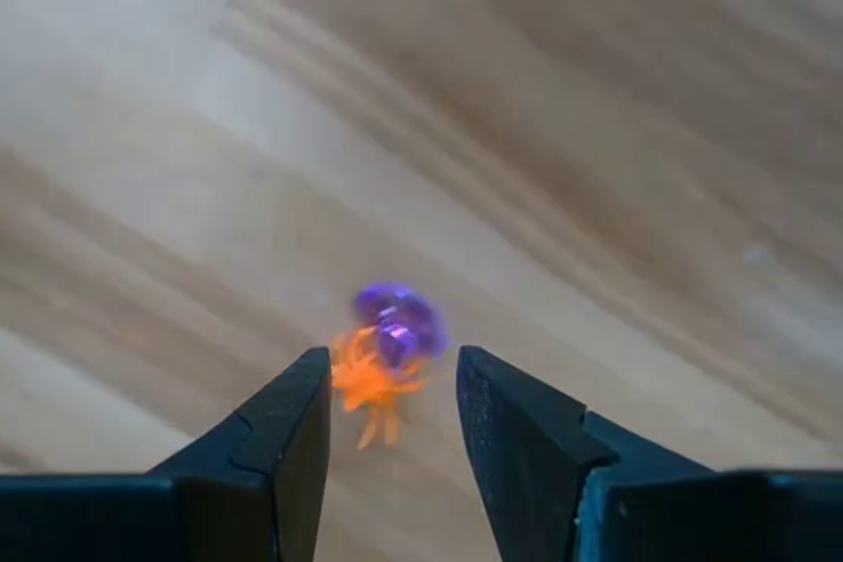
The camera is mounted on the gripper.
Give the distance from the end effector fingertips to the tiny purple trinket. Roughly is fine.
about 19 millimeters
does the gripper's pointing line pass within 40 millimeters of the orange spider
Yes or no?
yes
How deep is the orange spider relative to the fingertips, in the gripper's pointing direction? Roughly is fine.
about 20 millimeters
